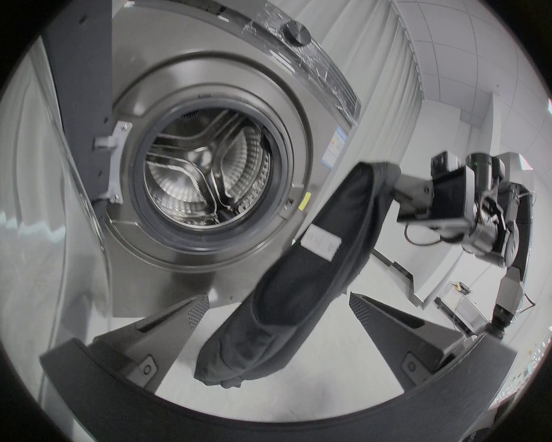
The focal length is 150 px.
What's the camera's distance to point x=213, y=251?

353 millimeters

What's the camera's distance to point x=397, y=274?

1825 millimeters

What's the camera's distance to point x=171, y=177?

453 millimeters

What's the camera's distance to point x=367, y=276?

1357 millimeters

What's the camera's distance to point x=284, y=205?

414 millimeters

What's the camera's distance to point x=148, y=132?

163 millimeters

